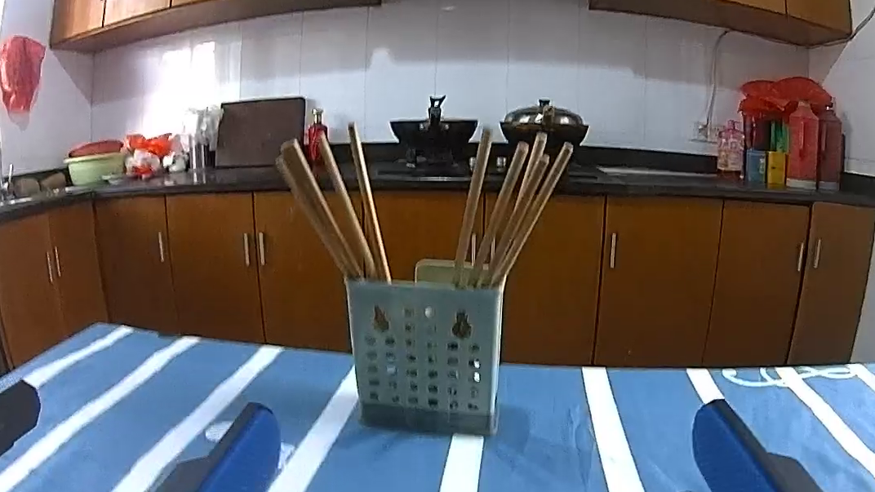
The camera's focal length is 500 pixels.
| the utensil holder @ [424, 339] width across (m) | 0.130 |
